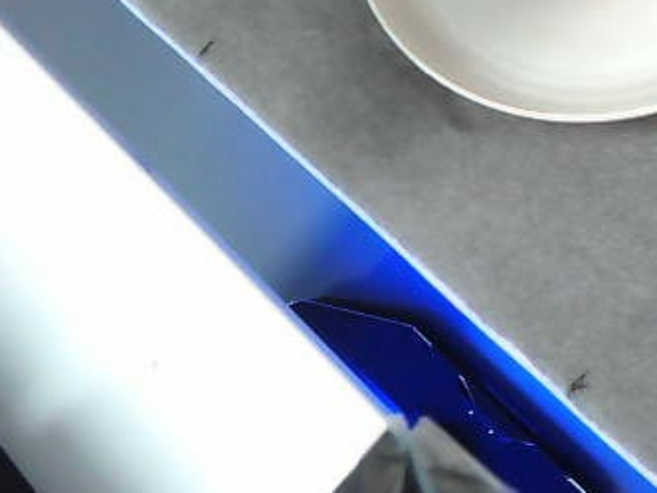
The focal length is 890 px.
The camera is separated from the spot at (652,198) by 329 mm.
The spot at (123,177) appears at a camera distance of 411 mm.
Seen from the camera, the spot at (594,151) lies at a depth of 341 mm.
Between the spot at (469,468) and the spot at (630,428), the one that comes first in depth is the spot at (469,468).
